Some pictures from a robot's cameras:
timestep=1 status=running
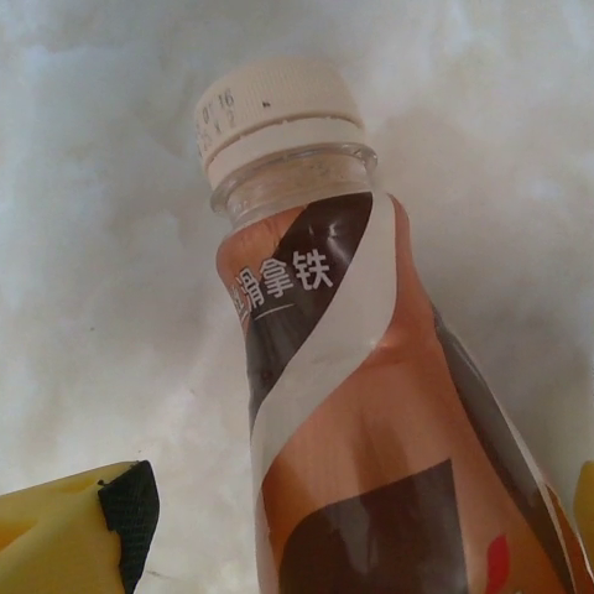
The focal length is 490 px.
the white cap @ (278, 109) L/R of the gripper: left
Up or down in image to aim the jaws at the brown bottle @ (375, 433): up
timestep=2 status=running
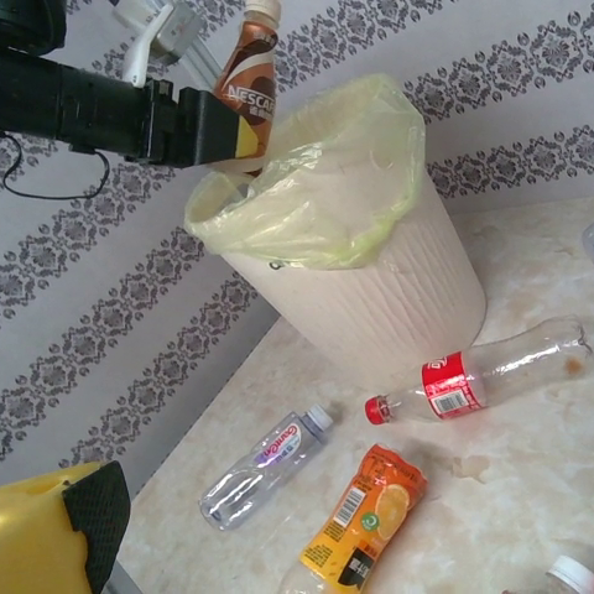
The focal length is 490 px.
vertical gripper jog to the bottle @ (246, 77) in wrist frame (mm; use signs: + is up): +65
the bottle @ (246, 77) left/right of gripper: left
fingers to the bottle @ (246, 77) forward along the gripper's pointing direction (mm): 410
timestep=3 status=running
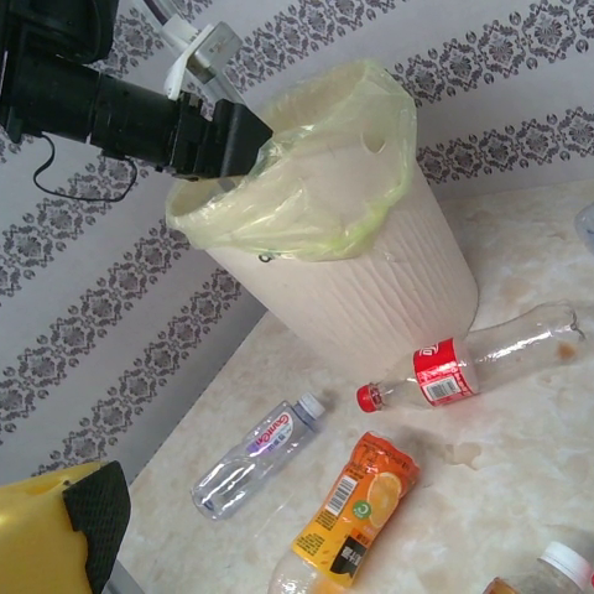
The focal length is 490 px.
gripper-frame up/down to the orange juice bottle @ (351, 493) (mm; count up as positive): -266
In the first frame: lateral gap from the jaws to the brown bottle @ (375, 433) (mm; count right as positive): +1
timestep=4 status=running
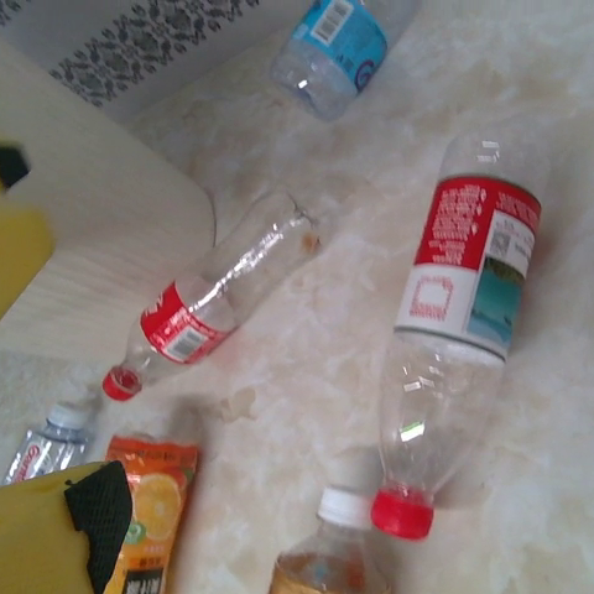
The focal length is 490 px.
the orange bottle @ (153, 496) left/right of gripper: left
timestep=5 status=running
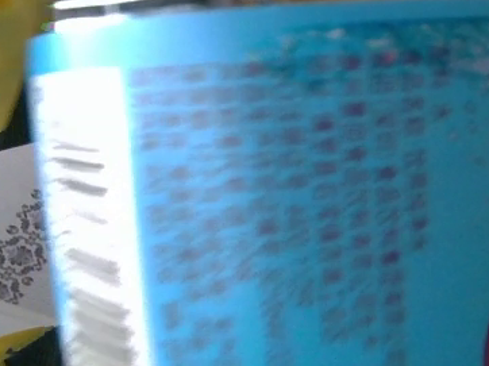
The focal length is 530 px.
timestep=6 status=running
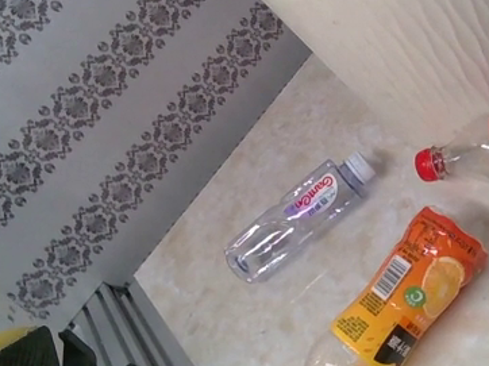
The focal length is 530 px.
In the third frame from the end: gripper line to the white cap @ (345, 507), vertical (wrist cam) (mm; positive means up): -139
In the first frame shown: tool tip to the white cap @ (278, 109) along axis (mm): 17
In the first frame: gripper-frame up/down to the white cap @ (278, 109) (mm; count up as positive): +66
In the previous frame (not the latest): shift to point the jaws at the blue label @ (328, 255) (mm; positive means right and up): (+1, +39)
